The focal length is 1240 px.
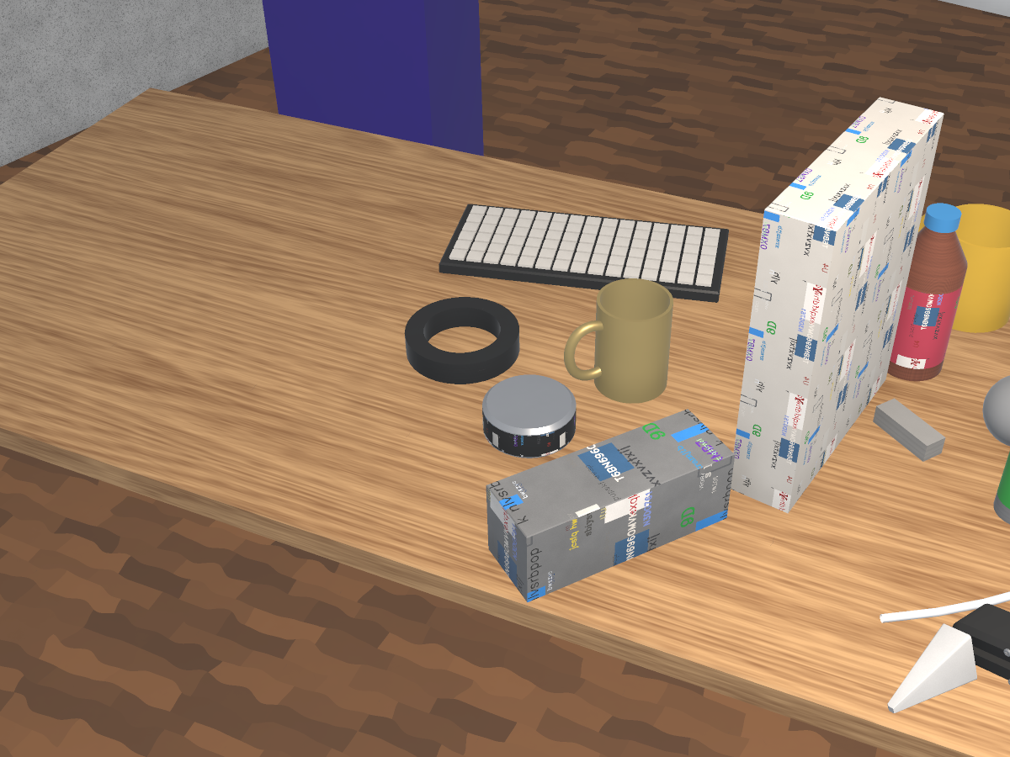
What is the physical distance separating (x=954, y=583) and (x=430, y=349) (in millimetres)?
517

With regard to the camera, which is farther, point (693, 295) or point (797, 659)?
point (693, 295)

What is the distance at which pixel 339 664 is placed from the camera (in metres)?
1.83

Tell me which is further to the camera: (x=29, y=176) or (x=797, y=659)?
(x=29, y=176)

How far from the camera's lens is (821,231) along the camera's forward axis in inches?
34.75

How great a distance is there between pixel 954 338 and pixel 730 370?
235 mm

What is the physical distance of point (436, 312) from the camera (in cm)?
124.9

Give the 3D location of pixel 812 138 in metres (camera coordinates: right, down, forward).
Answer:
(0.768, -0.600, 3.096)

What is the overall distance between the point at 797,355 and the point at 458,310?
41.1cm

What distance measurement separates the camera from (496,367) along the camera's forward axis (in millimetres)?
1197

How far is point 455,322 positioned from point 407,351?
0.237ft

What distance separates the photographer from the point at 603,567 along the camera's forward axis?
1.00 metres

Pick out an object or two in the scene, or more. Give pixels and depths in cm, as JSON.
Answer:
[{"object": "box", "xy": [608, 503], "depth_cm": 95.8}, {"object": "bottle", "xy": [930, 297], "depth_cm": 112.6}]

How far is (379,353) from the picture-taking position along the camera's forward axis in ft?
4.06

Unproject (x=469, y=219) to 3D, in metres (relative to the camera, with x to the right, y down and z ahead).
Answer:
(-0.040, -0.179, 1.402)

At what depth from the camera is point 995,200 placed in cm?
284.2

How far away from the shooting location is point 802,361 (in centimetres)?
95.4

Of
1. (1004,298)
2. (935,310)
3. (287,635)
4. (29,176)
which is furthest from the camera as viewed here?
(287,635)
